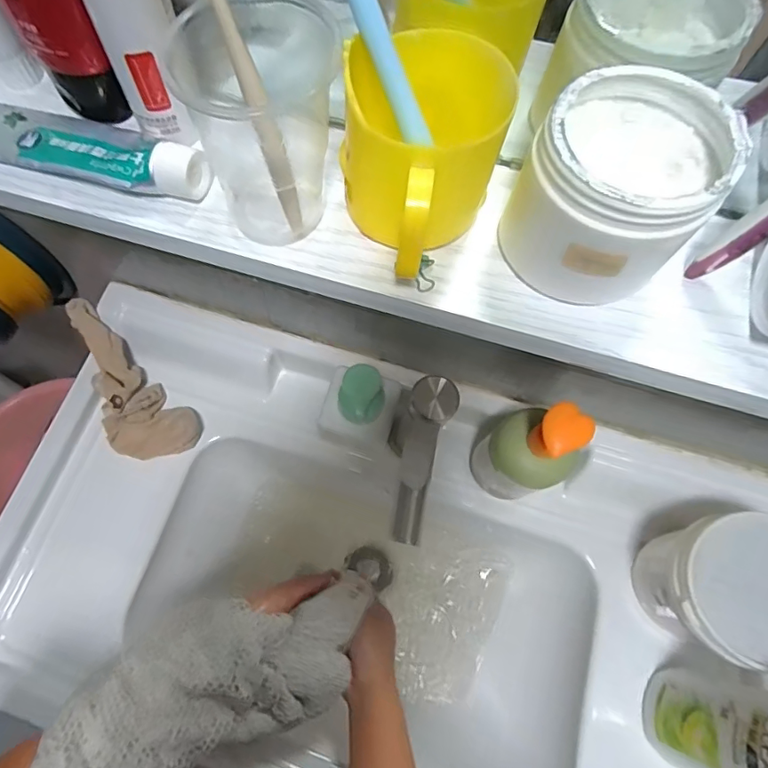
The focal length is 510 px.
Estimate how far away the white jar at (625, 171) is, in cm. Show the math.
Opposite edges: (684, 75), (549, 298)
Real size: about 11.8 cm
Size in the image = sqrt((684 - 549)^2 + (298 - 75)^2) = 261 px
Depth = focal length * real size / size in the image = 510 * 11.8 / 261 = 23.1 cm
